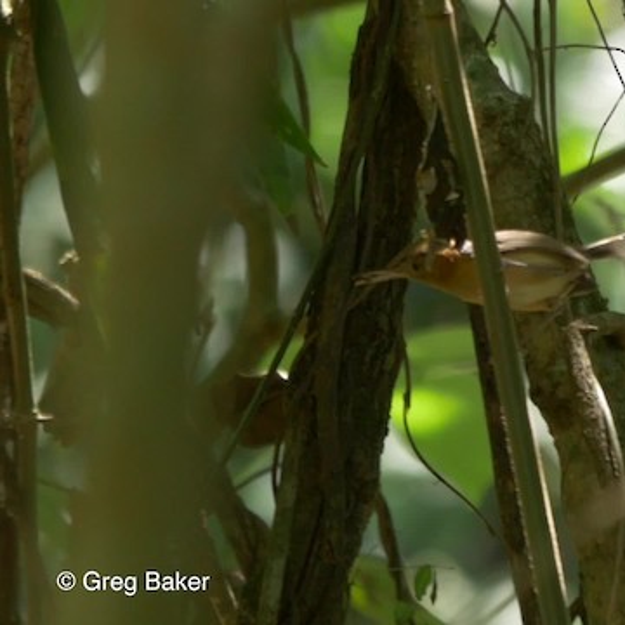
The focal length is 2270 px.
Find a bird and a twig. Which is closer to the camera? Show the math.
Bird: pixel (519, 266), depth ≈ 98.5 cm
Twig: pixel (393, 551), depth ≈ 132.5 cm
Depths: 98.5 < 132.5
Closer to the camera: bird
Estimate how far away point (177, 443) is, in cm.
70.5
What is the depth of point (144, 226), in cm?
69.5
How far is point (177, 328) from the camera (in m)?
0.700
